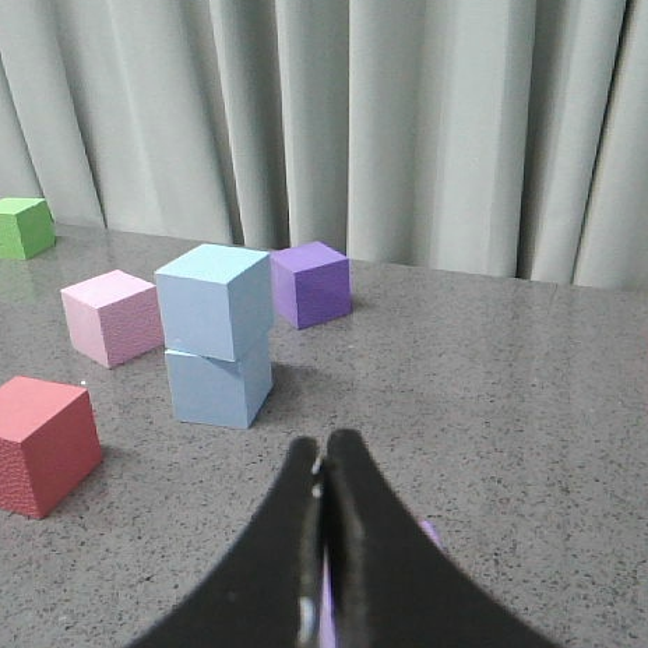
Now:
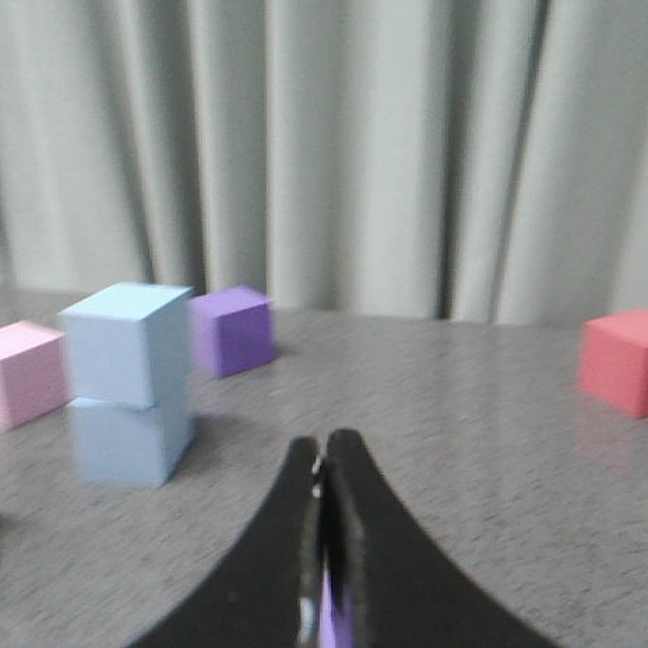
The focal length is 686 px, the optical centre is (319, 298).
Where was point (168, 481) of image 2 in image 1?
[251, 425]
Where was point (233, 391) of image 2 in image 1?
[312, 342]
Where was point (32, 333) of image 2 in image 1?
[128, 281]
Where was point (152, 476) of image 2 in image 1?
[238, 421]
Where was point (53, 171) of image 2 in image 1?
[146, 119]
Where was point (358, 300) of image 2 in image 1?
[434, 255]
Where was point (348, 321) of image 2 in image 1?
[424, 277]
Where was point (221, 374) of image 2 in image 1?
[300, 325]
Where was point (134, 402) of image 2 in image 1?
[220, 356]
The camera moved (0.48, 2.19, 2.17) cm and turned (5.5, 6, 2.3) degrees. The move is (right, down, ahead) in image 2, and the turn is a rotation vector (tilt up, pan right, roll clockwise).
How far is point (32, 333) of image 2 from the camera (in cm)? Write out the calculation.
In image 1: (128, 281)
Lens distortion: small
With the camera's turn undone = (128, 281) rotated by (-5.5, -6, -2.3) degrees = (48, 357)
Parallax in y = 357 - 333 = 24 px
Pixels from centre = 357 - 298 = 59 px
Depth = (focal length · move down - pixels from centre · move ahead) / parallax = (686 · 2.19 - 59 · 2.17) / 24 = (1502.34 - 128.03) / 24 = 1374.31 / 24 = 57.3 cm
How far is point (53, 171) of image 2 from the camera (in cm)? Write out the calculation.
In image 1: (146, 119)
Lens distortion: small
With the camera's turn undone = (146, 119) rotated by (-5.5, -6, -2.3) degrees = (66, 192)
Parallax in y = 192 - 171 = 21 px
Pixels from centre = 192 - 298 = -106 px
Depth = (focal length · move down - pixels from centre · move ahead) / parallax = (686 · 2.19 - (-106) · 2.17) / 21 = (1502.34 - (-230.02)) / 21 = 1732.36 / 21 = 82.5 cm
